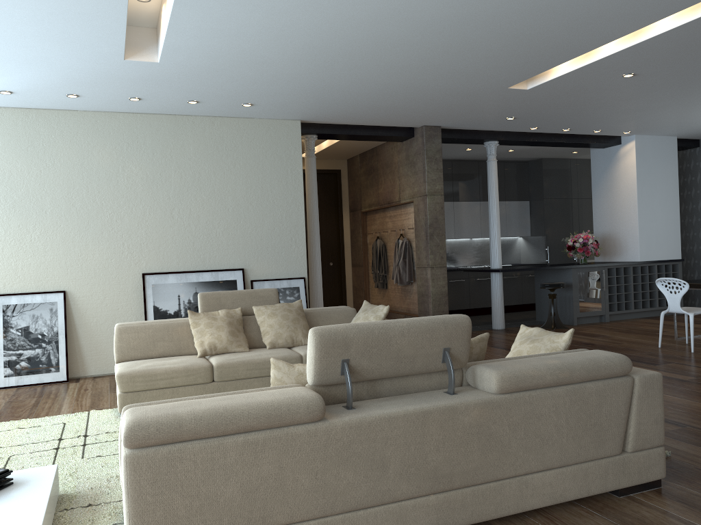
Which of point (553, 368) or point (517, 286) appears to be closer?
point (553, 368)

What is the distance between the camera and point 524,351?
11.8 feet

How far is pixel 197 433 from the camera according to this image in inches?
87.1

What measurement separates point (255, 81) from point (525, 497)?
183 inches

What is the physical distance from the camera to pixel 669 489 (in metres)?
3.04

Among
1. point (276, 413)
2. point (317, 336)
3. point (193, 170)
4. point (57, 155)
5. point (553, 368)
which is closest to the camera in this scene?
point (276, 413)

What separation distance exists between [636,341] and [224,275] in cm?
521

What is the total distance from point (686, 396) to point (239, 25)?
179 inches

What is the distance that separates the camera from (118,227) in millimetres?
6942

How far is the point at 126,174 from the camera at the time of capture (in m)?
6.98

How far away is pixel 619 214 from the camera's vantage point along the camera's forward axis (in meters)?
10.2

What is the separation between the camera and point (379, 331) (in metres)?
2.66

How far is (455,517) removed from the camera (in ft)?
8.55

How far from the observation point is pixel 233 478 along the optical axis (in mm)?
2258

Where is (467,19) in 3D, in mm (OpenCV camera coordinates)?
(886, -1847, 4608)

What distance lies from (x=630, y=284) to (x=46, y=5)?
29.6 ft

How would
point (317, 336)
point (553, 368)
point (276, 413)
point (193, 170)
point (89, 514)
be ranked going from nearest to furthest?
point (276, 413) < point (317, 336) < point (553, 368) < point (89, 514) < point (193, 170)

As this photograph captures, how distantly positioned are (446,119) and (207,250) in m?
3.58

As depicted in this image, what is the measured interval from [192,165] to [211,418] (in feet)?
18.0

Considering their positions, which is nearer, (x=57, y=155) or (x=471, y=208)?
(x=57, y=155)

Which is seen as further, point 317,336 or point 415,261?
point 415,261

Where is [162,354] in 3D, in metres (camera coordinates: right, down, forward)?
(-1.70, 0.83, 5.49)

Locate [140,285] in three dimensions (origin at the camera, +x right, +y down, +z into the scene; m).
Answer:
(-2.43, 0.27, 7.03)
